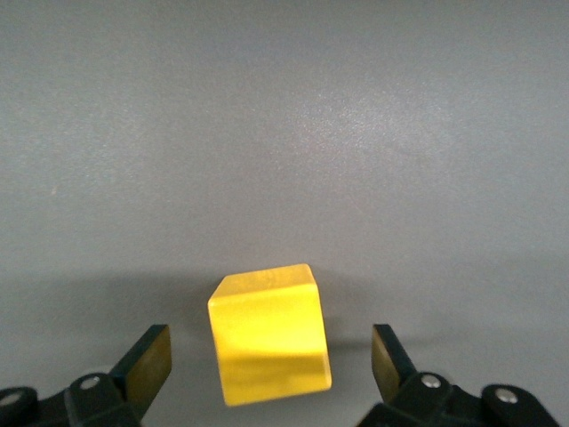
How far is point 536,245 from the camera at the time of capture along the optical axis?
208 mm

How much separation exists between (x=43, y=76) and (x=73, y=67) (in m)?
0.017

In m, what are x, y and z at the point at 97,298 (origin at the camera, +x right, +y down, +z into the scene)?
(-0.109, 0.048, 0.196)

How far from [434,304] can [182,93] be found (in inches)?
7.59

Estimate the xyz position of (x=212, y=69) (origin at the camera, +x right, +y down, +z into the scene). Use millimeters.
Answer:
(-42, -83, 197)

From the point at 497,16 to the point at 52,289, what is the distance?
0.306 meters

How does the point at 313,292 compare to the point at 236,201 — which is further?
the point at 236,201

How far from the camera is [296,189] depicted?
20.0cm

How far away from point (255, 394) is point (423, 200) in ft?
0.459

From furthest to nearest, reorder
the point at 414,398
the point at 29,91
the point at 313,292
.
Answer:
the point at 29,91 → the point at 313,292 → the point at 414,398

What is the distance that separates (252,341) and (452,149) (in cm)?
15.7

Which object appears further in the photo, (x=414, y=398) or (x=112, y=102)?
(x=112, y=102)

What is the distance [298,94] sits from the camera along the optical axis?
199 millimetres

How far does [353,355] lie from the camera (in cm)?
20.4

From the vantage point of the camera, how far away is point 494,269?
0.207 meters

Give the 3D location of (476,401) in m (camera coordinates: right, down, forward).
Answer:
(0.057, 0.056, 0.102)

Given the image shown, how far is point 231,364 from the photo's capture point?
0.144 metres

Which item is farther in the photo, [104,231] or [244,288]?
[104,231]

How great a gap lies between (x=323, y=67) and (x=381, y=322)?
0.154 meters

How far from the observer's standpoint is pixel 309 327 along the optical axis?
0.480ft

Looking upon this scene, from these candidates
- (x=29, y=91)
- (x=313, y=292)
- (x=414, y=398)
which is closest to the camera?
(x=414, y=398)

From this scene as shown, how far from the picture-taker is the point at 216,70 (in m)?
0.197

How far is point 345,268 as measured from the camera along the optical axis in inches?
7.97
